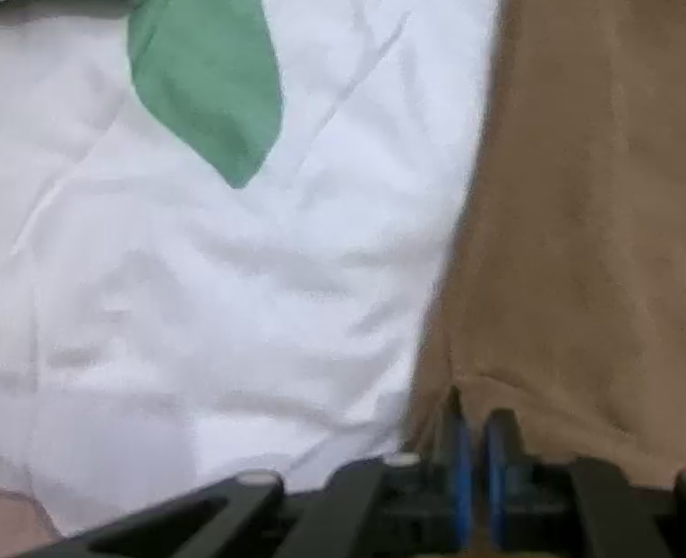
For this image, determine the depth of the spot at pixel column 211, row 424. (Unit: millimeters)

179 mm

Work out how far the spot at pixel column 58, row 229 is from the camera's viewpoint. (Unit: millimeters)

178 mm

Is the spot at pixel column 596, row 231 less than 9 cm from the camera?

nope

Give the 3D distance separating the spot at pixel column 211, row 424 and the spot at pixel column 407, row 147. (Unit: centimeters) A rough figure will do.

10 cm

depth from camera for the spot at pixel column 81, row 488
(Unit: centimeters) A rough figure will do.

17 cm

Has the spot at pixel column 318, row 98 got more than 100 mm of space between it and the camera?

yep

